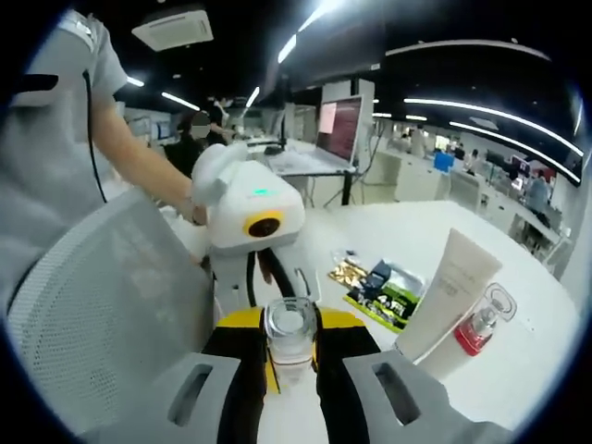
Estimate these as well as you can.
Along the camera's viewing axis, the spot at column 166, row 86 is 312.9 centimeters out.
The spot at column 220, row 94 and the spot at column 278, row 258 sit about 479.2 centimeters from each other.
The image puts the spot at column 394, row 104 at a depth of 381.4 centimeters.
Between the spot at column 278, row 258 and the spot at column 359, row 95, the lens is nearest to the spot at column 278, row 258.
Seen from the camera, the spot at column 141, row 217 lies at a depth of 21.2 centimeters.
